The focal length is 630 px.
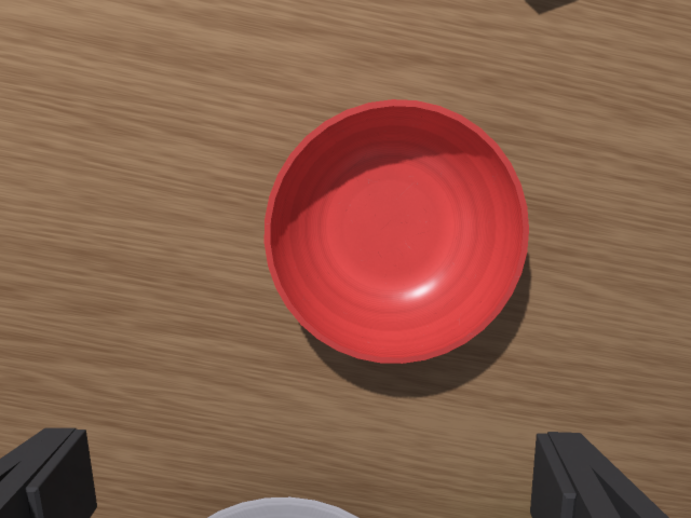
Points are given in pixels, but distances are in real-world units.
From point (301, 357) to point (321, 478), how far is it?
7.5 centimetres

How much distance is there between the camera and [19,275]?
13.54 inches

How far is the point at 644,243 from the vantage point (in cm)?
35.0

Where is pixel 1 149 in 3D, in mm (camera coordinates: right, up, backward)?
(-180, 57, -333)

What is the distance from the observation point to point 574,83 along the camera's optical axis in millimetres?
334

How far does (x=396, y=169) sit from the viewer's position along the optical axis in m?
0.335

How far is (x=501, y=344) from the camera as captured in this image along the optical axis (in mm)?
358

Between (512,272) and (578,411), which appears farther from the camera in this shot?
(578,411)

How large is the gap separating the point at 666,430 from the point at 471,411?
118 mm

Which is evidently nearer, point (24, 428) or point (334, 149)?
point (334, 149)

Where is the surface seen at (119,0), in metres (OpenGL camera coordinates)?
(-0.115, 0.131, -0.322)

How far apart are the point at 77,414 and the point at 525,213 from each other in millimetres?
269

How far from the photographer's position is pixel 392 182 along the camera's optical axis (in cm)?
33.7

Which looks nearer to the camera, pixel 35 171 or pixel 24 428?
pixel 35 171

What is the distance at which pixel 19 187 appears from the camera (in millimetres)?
336

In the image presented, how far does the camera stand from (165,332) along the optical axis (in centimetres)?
35.1

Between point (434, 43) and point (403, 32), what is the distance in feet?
0.057
